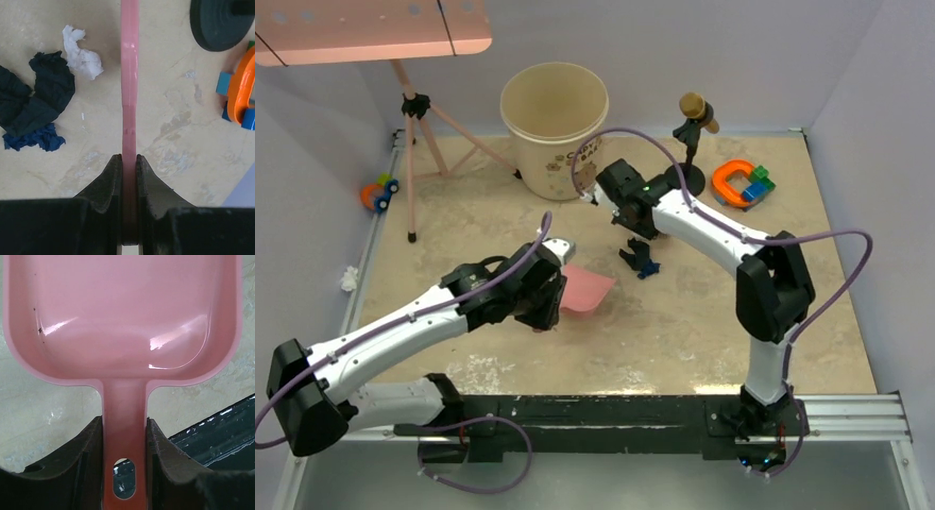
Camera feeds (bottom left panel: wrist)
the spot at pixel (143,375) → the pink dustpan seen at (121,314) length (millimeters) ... 46
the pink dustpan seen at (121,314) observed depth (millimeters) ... 162
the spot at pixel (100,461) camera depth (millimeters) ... 116
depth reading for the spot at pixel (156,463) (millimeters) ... 78
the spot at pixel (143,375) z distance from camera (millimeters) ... 158
